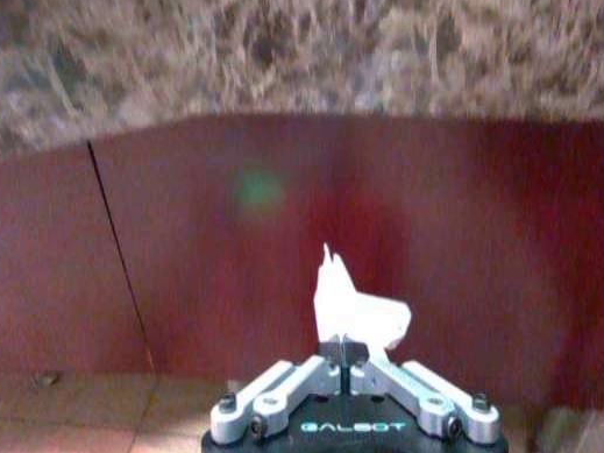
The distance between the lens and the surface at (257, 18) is 35.0 centimeters.
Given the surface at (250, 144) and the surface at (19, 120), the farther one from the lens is the surface at (250, 144).
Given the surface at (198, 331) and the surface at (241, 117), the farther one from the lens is the surface at (198, 331).
